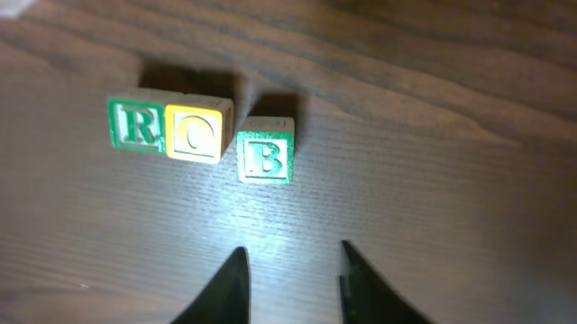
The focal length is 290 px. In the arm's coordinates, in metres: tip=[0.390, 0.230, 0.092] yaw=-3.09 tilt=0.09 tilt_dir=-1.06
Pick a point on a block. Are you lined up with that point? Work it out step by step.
Block: at (265, 136)
Going straight down, the gripper lands at: (291, 180)
Offset right in the picture: about -0.014 m
Offset up in the picture: about 0.026 m
Picture right, in the arm's axes = (cos(yaw), sin(yaw)) = (cos(-3.09), sin(-3.09)) = (-0.999, -0.052)
Picture up, in the arm's axes = (-sin(yaw), cos(yaw)) = (0.052, -0.999)
Move = offset right * picture right + offset up * picture up = -0.014 * (-0.999, -0.052) + 0.026 * (0.052, -0.999) = (0.015, -0.025) m
Target = tip + move = (0.390, 0.230) + (0.015, -0.025) = (0.405, 0.205) m
Length of the move = sqrt(0.015^2 + (-0.025)^2) = 0.029 m
Lined up (within 0.02 m)? 0.029 >= 0.02, so no
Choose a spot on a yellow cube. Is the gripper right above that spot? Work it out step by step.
Yellow cube: at (196, 117)
Going straight down, the gripper lands at: (291, 180)
Offset right in the picture: about -0.048 m
Offset up in the picture: about 0.035 m
Picture right, in the arm's axes = (cos(yaw), sin(yaw)) = (cos(-3.09), sin(-3.09)) = (-0.999, -0.052)
Picture up, in the arm's axes = (-sin(yaw), cos(yaw)) = (0.052, -0.999)
Move = offset right * picture right + offset up * picture up = -0.048 * (-0.999, -0.052) + 0.035 * (0.052, -0.999) = (0.050, -0.032) m
Target = tip + move = (0.390, 0.230) + (0.050, -0.032) = (0.440, 0.198) m
Length of the move = sqrt(0.050^2 + (-0.032)^2) = 0.059 m
Lined up (within 0.02 m)? 0.059 >= 0.02, so no
